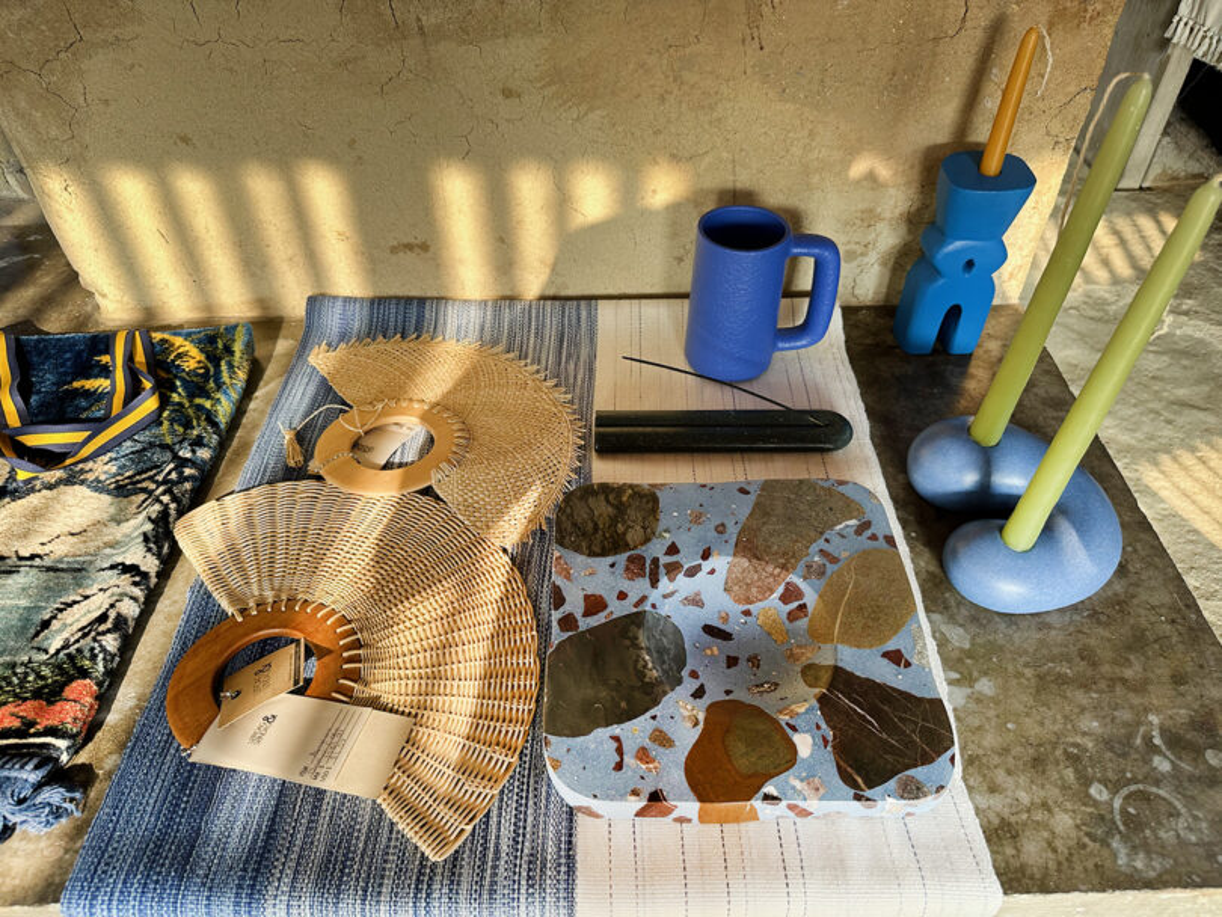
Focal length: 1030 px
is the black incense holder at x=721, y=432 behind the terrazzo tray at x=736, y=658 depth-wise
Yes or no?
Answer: yes
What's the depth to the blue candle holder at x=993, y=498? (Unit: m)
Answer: Roughly 0.814 metres.
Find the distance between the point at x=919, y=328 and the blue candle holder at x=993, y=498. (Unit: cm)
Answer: The distance is about 24.6 centimetres.
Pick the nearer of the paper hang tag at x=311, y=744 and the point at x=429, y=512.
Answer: The paper hang tag at x=311, y=744 is closer.
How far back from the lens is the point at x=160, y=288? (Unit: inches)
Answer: The depth is 43.1 inches.
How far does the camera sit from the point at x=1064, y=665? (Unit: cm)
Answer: 73.9 centimetres from the camera.
